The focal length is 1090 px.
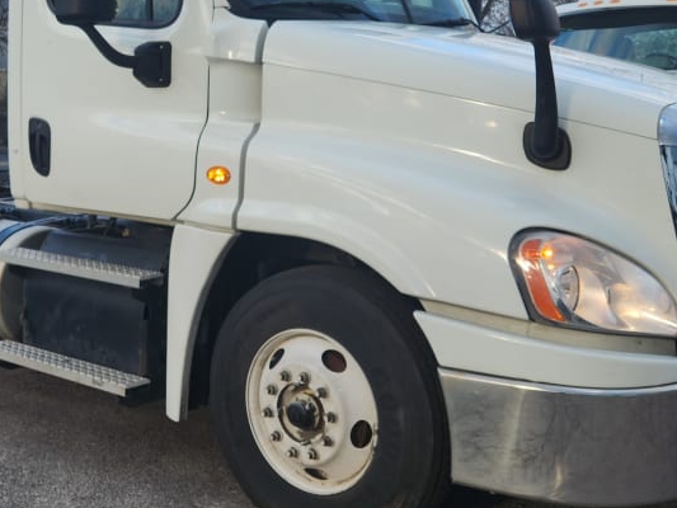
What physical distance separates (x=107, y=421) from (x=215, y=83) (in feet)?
6.66

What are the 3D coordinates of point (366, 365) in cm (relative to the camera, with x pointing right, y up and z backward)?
(9, -36, -371)

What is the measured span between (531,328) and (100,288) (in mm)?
1968

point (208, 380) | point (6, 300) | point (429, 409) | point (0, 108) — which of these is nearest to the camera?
point (429, 409)

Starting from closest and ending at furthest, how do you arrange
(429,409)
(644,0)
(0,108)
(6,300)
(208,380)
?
(429,409)
(208,380)
(6,300)
(644,0)
(0,108)

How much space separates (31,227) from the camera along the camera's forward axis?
531 centimetres

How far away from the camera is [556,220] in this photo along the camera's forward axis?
3483 mm

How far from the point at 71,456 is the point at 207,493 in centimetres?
76

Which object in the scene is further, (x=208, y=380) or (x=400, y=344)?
(x=208, y=380)

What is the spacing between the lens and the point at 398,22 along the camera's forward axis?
455 cm

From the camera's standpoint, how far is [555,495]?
3520mm

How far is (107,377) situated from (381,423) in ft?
4.41

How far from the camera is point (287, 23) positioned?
414 centimetres

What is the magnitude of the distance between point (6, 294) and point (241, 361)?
5.61 feet

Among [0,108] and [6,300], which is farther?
[0,108]

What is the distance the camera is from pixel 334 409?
3.84m

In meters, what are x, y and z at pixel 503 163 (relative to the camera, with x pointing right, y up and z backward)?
(0.53, 0.30, -3.66)

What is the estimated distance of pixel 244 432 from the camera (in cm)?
408

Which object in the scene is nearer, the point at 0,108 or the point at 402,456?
the point at 402,456

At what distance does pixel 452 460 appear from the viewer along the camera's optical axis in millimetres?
3639

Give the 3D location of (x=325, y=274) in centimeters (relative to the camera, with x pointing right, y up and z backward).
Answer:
(-5, -7, -386)

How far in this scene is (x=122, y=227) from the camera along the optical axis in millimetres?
4997

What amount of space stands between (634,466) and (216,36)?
2.09 m
